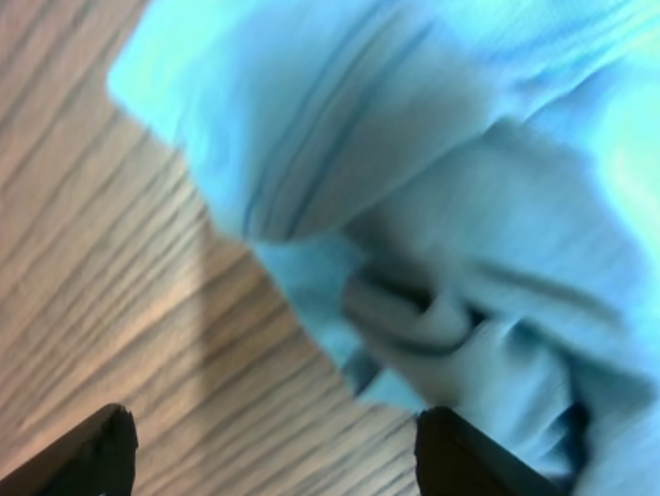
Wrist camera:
What left-right shift would put the TCP in line with the cloth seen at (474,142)? Tell me briefly.
My estimate is 4.8 cm right.
How far in front of the tool tip does the cloth sit along the tool axis, ignoring sideways offset? Tell me briefly.
Looks like 4.9 cm.
